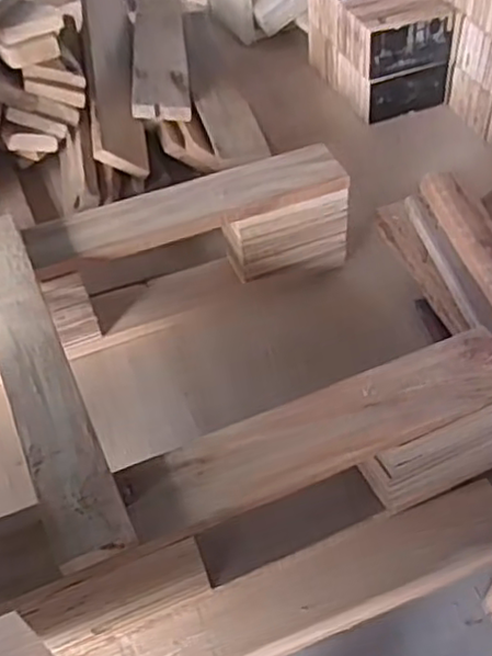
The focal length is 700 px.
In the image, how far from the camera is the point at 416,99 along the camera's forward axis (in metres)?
0.990

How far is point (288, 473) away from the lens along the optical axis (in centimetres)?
47.6

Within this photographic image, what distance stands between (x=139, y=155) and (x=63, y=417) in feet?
1.369

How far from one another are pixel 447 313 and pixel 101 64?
1.665 feet

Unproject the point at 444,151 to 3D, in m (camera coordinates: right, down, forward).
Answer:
(0.270, -0.231, 0.962)

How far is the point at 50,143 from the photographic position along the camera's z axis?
0.827m

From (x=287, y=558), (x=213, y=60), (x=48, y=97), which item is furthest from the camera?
(x=213, y=60)

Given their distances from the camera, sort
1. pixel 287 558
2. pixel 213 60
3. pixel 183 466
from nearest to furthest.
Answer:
pixel 183 466 < pixel 287 558 < pixel 213 60

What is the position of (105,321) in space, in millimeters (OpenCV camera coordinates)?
(-138, -1, 739)

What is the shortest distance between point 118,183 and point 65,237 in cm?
17.1

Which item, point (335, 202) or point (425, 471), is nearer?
point (425, 471)

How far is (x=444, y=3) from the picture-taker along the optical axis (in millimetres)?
921

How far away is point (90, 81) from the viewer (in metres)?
0.879

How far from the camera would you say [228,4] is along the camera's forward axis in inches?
44.90

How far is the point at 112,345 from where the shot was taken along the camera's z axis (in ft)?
2.400

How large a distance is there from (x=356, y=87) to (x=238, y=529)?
663 mm

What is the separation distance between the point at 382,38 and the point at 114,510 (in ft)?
2.319

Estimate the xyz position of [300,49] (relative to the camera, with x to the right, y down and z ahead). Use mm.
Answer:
(88, -404, 1108)

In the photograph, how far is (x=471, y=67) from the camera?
0.923m

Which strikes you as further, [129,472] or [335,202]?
[335,202]

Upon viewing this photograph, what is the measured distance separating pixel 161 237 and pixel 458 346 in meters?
0.299

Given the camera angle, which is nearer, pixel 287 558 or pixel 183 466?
pixel 183 466

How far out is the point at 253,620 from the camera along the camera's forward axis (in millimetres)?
517
